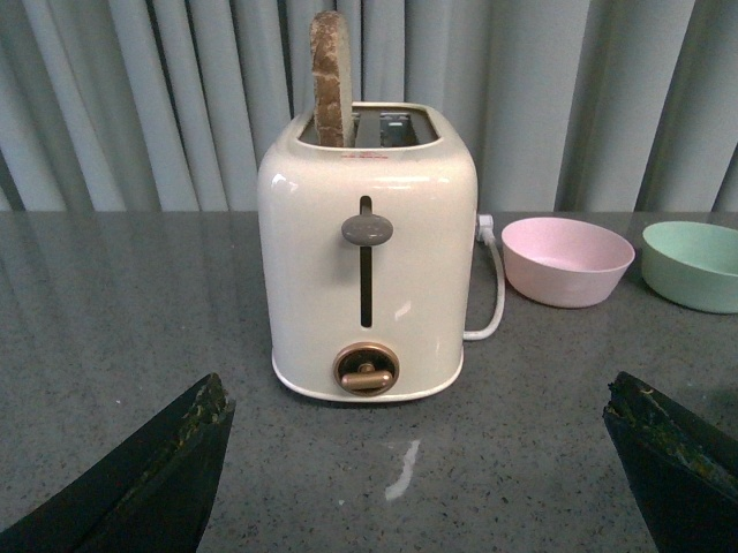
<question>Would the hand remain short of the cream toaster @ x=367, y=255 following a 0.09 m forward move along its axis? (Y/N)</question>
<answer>Y.</answer>
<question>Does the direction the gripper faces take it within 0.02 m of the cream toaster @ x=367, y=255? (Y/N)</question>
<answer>N.</answer>
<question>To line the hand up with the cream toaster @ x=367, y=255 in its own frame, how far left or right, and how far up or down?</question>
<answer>0.009 m to the left; 0.035 m down.</answer>
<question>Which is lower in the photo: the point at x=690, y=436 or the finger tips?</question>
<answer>The point at x=690, y=436.</answer>
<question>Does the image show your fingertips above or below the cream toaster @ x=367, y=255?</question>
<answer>Below.</answer>
